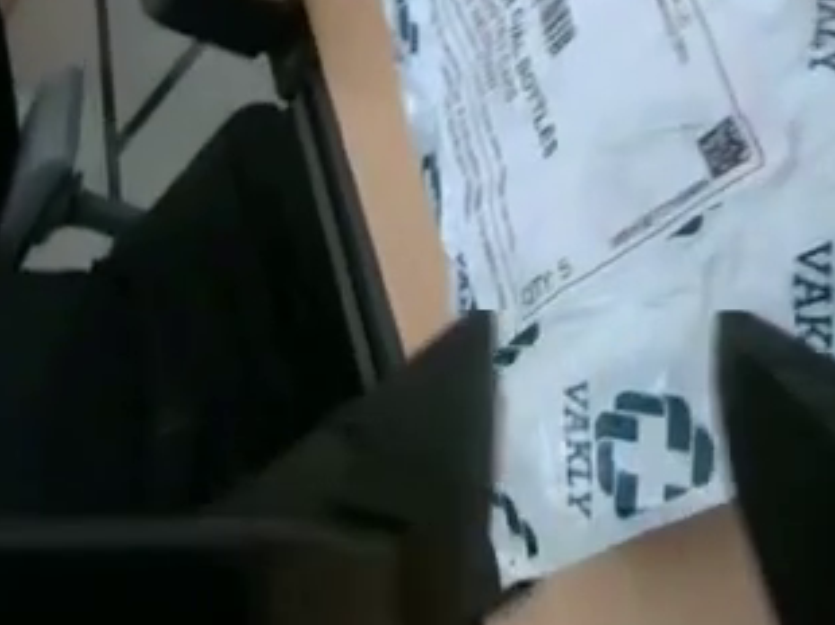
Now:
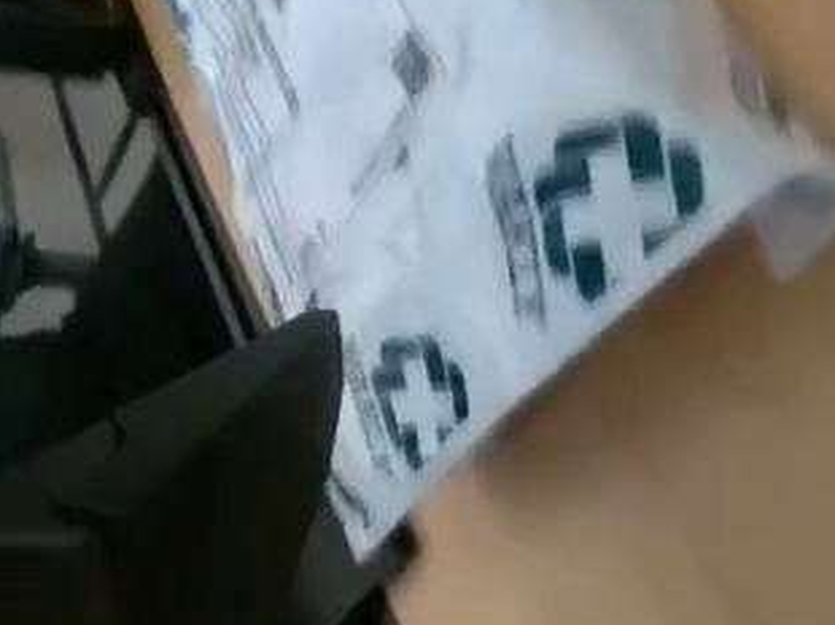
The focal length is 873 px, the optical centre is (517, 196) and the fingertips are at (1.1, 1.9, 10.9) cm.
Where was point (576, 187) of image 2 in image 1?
out of view
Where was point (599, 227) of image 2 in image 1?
out of view
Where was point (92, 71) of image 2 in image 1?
[250, 49]
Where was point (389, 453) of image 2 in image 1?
[593, 495]
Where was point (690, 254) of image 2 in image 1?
out of view
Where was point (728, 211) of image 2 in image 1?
out of view
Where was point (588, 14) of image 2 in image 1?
out of view
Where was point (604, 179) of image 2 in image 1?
out of view
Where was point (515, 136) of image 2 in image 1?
out of view
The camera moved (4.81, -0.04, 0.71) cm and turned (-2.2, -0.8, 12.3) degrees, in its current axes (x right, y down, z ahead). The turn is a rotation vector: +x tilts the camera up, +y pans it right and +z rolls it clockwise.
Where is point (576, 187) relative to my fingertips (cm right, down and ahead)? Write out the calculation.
In image 1: out of view, so can't triangulate
Depth by eye ≈ 11.5 cm
Right of the camera = (x - centre x) · depth / focal length = (576 - 517) · 11.5 / 873 = 0.8 cm
Down from the camera = (y - centre y) · depth / focal length = (187 - 196) · 11.5 / 873 = -0.1 cm
Offset = (right, down, depth) - fingertips = (0.8, -0.1, 11.5) - (1.1, 1.9, 10.9) = (-0.3, -2.0, 0.6) cm
Is that point where the fingertips would close? maybe
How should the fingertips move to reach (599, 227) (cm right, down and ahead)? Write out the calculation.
In image 1: out of view, so can't triangulate
Depth by eye ≈ 11.3 cm
Right of the camera = (x - centre x) · depth / focal length = (599 - 517) · 11.3 / 873 = 1.1 cm
Down from the camera = (y - centre y) · depth / focal length = (227 - 196) · 11.3 / 873 = 0.4 cm
Offset = (right, down, depth) - fingertips = (1.1, 0.4, 11.3) - (1.1, 1.9, 10.9) = (0.0, -1.5, 0.4) cm
Is that point where the fingertips would close? maybe
